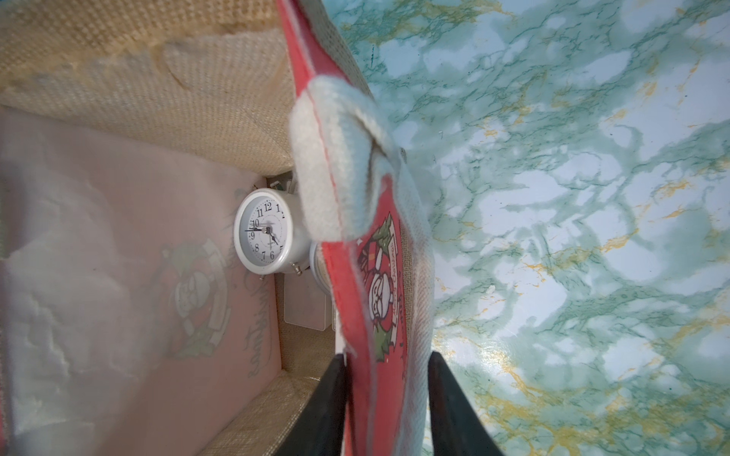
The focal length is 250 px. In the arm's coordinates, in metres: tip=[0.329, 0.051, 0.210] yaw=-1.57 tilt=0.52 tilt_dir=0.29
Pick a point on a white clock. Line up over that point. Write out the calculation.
White clock: at (272, 241)
Going straight down, the gripper lands at: (378, 369)
Offset right in the image ≈ -0.130 m
Offset up in the image ≈ 0.038 m
Image right, in the arm's axes = (cos(yaw), sin(yaw)) = (cos(-1.57), sin(-1.57)) = (0.001, -1.000)
Image up, in the arm's axes = (-sin(yaw), cos(yaw)) = (1.000, 0.001)
Move = offset right * image right + offset up * image up = -0.130 * (0.001, -1.000) + 0.038 * (1.000, 0.001) = (0.038, 0.130) m
New position = tip + move = (0.329, 0.051) + (0.038, 0.130) = (0.367, 0.181) m
Length of the move = sqrt(0.038^2 + 0.130^2) = 0.135 m
Lined up to begin with (within 0.02 m)? 0.135 >= 0.02, so no
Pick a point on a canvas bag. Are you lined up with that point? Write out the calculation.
Canvas bag: at (173, 75)
Going straight down, the gripper lands at: (378, 369)
Offset right in the image ≈ -0.084 m
Offset up in the image ≈ 0.106 m
Image right, in the arm's axes = (cos(yaw), sin(yaw)) = (cos(-1.57), sin(-1.57)) = (0.001, -1.000)
Image up, in the arm's axes = (-sin(yaw), cos(yaw)) = (1.000, 0.001)
Move = offset right * image right + offset up * image up = -0.084 * (0.001, -1.000) + 0.106 * (1.000, 0.001) = (0.106, 0.084) m
New position = tip + move = (0.329, 0.051) + (0.106, 0.084) = (0.435, 0.135) m
Length of the move = sqrt(0.106^2 + 0.084^2) = 0.135 m
Lined up (within 0.02 m)? 0.135 >= 0.02, so no
